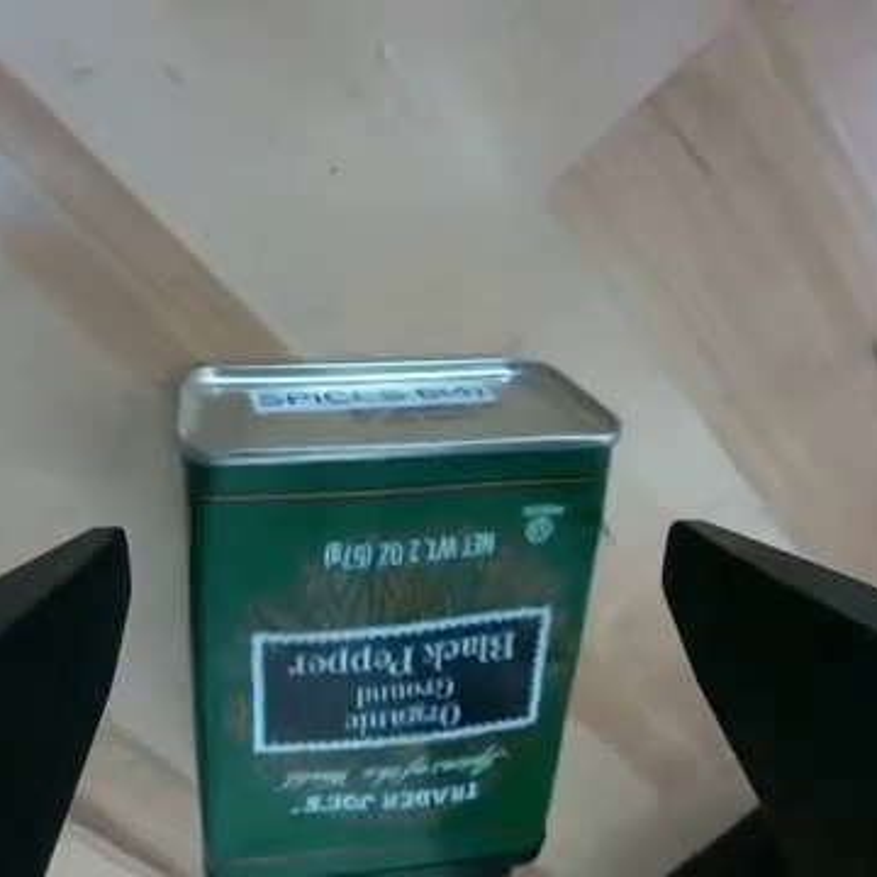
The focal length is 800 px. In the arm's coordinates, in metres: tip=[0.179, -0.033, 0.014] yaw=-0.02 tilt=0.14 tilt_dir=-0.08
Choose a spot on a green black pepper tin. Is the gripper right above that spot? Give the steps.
Green black pepper tin: at (398, 622)
Spot straight below the gripper: (418, 567)
Error right in the image ~ -0.004 m
Error up in the image ~ -0.006 m
Image right, in the arm's axes = (cos(yaw), sin(yaw)) = (cos(-0.02), sin(-0.02)) = (1.000, -0.020)
Image up, in the arm's axes = (-sin(yaw), cos(yaw)) = (0.020, 1.000)
Move = error right * image right + error up * image up = -0.004 * (1.000, -0.020) + (-0.006) * (0.020, 1.000) = (-0.004, -0.006) m
New position = tip + move = (0.179, -0.033) + (-0.004, -0.006) = (0.175, -0.039) m
Length of the move = sqrt((-0.004)**2 + (-0.006)**2) = 0.007 m
Lined up (within 0.02 m)? 0.007 < 0.02, so yes
